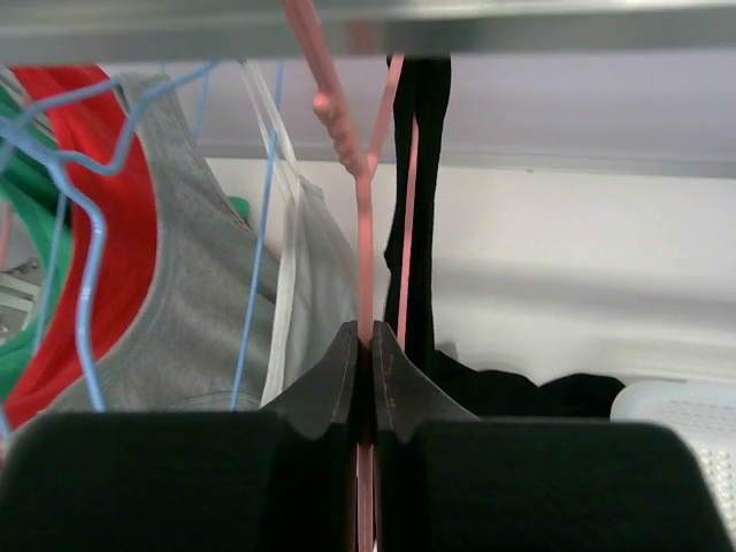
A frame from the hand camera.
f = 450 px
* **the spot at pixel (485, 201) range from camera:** 591 millimeters
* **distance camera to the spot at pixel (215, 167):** 689 millimeters
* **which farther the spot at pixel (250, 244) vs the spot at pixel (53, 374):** The spot at pixel (250, 244)
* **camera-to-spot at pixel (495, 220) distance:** 579 millimeters
